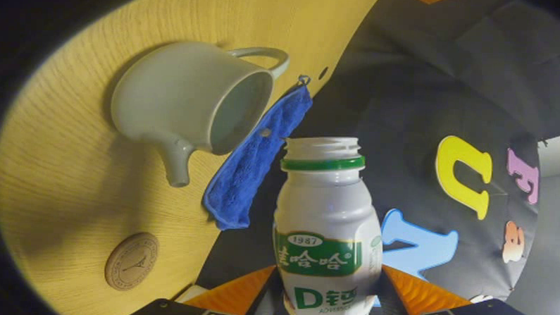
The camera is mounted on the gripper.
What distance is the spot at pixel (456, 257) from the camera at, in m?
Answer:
Its depth is about 0.404 m.
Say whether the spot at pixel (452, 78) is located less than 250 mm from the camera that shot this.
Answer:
Nope.
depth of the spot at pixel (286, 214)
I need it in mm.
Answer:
I'd estimate 99 mm.
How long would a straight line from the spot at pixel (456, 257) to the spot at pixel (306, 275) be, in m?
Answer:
They're about 0.659 m apart.
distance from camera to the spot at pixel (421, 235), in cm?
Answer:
It's about 44.1 cm away.
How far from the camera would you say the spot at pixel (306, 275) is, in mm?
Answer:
92 mm, roughly.
